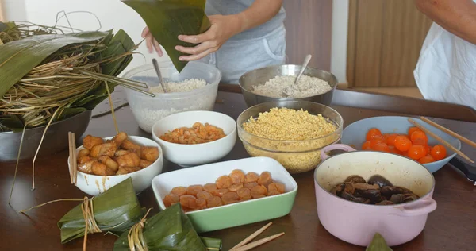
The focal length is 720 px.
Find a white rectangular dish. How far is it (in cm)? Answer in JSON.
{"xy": [230, 210], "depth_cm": 116.0}
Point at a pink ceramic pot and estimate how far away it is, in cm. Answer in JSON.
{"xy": [366, 214], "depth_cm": 109.8}
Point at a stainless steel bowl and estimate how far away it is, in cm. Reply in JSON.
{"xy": [284, 71], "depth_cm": 164.9}
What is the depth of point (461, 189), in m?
1.259
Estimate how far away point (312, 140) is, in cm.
129.1
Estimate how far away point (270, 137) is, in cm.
133.2
